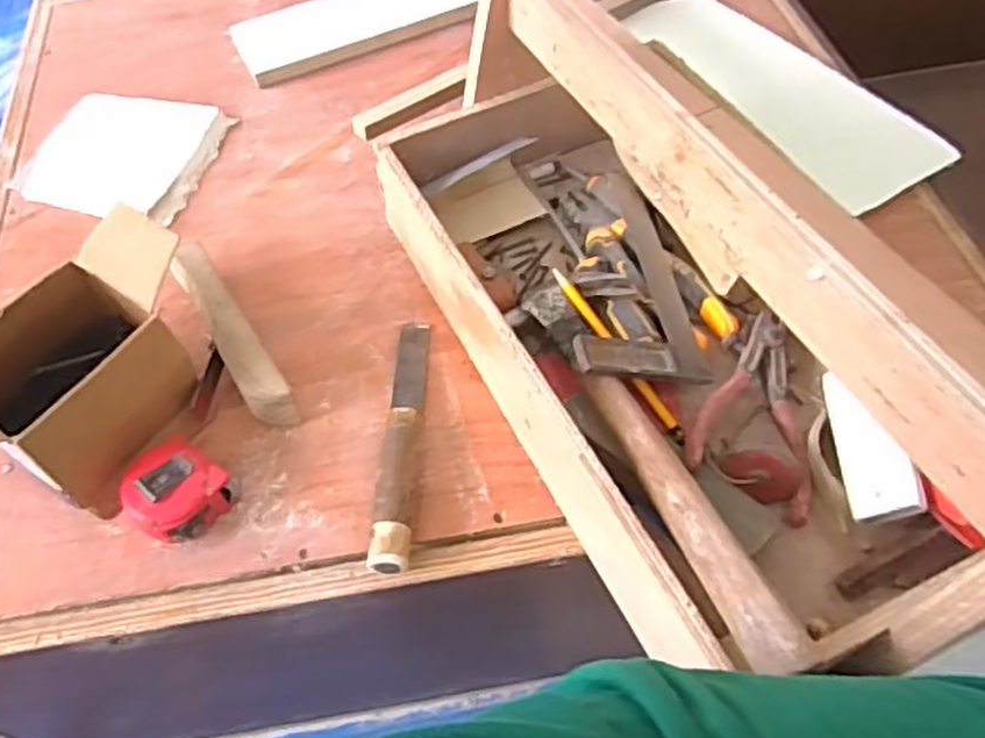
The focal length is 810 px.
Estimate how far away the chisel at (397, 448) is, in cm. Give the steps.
Edge pixels: (414, 322), (386, 574)
Actual size parallel to the image plane ≈ 18.1 cm
Size in the image = √((414 - 386)² + (574 - 322)²) = 254 px
Distance from the camera = focal length × actual size / size in the image = 810 × 18.1 / 254 = 57.7 cm
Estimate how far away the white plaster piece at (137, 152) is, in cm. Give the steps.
Edge pixels: (13, 187), (236, 121)
Actual size parallel to the image plane ≈ 22.7 cm
Size in the image = √((236 - 13)² + (187 - 121)²) = 233 px
Distance from the camera = focal length × actual size / size in the image = 810 × 22.7 / 233 = 78.9 cm
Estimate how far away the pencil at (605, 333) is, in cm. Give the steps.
Edge pixels: (554, 268), (682, 438)
Actual size parallel to the image plane ≈ 15.2 cm
Size in the image = √((682 - 554)² + (438 - 268)²) = 213 px
Distance from the camera = focal length × actual size / size in the image = 810 × 15.2 / 213 = 57.8 cm
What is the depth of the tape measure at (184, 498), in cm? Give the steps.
Edge pixels: (137, 527), (213, 461)
Actual size parallel to the image plane ≈ 7.0 cm
Size in the image = √((213 - 137)² + (527 - 461)²) = 101 px
Distance from the camera = focal length × actual size / size in the image = 810 × 7.0 / 101 = 56.1 cm
